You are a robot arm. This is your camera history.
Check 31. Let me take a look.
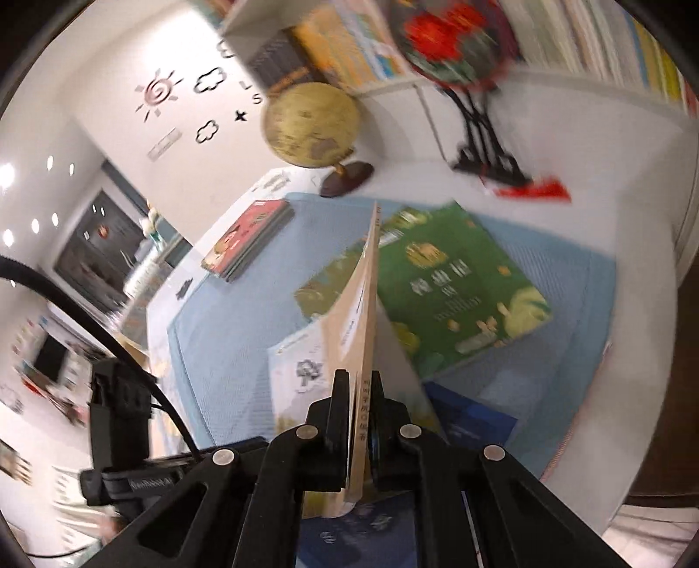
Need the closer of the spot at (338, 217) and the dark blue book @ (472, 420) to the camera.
The dark blue book @ (472, 420).
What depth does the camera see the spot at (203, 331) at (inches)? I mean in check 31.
18.9 inches.
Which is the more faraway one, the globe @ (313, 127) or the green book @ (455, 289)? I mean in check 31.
The globe.
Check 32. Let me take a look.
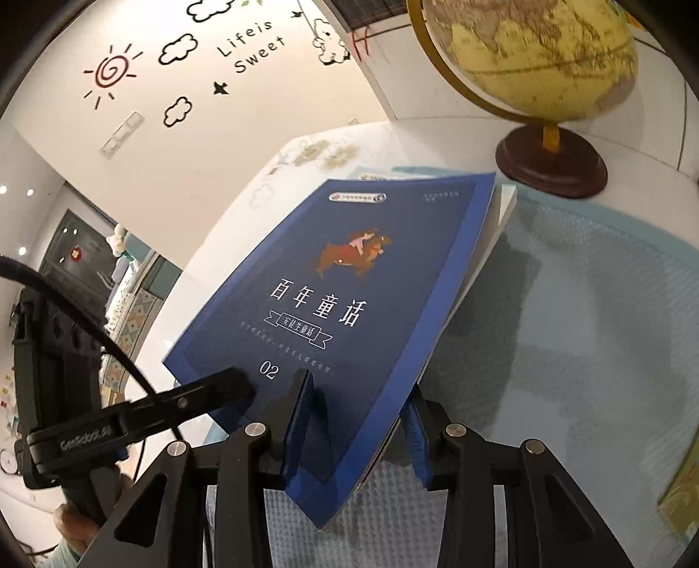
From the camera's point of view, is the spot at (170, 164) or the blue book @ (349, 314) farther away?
The spot at (170, 164).
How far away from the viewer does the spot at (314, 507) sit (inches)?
3.6 inches.
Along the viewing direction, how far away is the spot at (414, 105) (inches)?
13.2 inches.
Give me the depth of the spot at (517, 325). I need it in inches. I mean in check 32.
6.1 inches.
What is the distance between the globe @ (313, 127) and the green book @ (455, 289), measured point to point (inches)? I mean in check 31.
14.4 inches.
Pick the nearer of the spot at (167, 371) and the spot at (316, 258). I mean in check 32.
The spot at (316, 258).
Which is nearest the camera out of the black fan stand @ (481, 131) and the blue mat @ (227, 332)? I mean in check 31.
The black fan stand.
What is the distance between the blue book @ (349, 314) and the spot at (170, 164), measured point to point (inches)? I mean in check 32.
54.2 inches.
